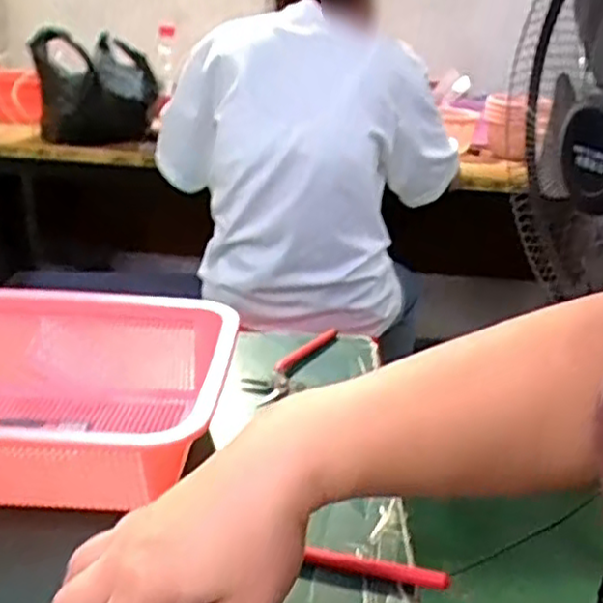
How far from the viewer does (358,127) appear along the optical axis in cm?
107.1

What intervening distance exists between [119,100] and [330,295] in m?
0.567

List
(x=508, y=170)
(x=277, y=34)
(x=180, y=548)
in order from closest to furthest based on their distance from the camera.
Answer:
(x=180, y=548)
(x=277, y=34)
(x=508, y=170)

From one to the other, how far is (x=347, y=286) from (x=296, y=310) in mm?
107

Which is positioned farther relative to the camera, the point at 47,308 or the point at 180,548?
the point at 47,308

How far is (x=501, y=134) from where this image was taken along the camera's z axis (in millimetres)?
1582

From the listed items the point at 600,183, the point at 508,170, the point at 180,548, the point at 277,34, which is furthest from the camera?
the point at 508,170

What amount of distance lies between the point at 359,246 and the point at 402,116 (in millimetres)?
221

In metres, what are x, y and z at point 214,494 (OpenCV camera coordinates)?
(-0.034, 0.076, 0.274)

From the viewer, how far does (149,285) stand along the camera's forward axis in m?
1.885

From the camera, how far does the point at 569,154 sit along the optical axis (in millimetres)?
593

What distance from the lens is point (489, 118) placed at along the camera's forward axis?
5.099 ft

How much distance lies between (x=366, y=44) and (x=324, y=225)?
0.286m

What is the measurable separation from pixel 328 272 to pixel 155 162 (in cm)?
40.2

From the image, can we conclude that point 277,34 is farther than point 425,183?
No

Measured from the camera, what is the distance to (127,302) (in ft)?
1.766

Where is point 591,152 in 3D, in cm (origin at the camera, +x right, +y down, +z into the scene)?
(24.6, -12.6, 58.9)

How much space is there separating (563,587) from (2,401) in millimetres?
1101

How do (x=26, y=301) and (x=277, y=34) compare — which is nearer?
(x=26, y=301)

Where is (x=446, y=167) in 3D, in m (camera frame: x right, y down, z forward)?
(0.253, -0.232, 1.223)

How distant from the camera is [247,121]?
3.528 ft

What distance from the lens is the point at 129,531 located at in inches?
11.47

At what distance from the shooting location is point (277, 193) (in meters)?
1.127
